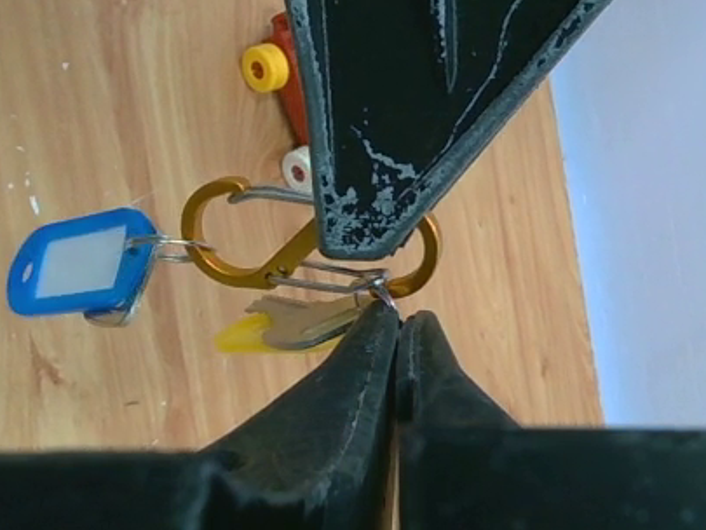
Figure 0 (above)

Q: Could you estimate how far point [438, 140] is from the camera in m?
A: 0.122 m.
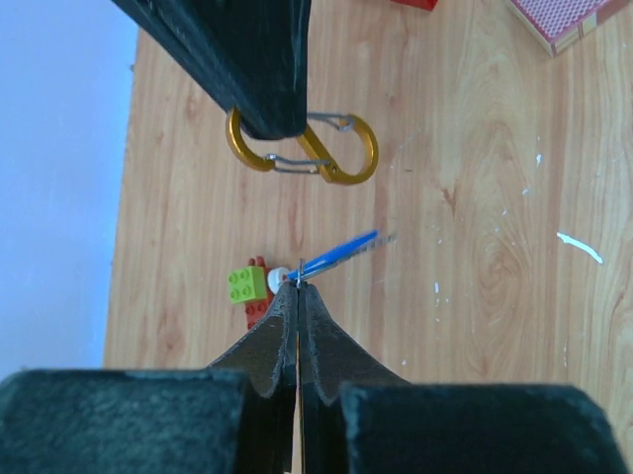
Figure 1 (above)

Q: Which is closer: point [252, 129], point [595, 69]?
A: Point [252, 129].
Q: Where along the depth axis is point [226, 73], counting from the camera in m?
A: 0.106 m.
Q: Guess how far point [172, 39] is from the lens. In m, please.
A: 0.111 m.
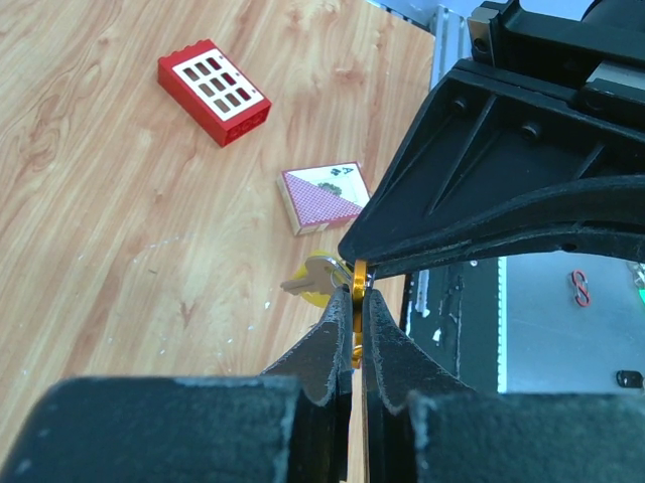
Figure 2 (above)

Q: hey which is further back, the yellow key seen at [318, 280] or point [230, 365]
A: Point [230, 365].
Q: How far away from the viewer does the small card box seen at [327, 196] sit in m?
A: 0.456 m.
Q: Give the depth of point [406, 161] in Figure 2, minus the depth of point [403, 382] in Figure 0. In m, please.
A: 0.063 m.
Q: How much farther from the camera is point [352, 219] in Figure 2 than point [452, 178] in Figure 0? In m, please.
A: 0.340 m.
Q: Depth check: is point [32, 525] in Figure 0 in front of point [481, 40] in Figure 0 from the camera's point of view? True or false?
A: True.
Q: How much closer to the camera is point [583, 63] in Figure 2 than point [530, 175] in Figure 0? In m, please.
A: 0.525 m.
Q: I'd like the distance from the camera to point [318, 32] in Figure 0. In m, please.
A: 0.119 m.
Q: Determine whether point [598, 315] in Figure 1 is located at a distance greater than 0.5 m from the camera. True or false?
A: False.
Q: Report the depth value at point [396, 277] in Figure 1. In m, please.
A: 0.378 m.
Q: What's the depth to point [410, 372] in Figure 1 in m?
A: 0.361 m.
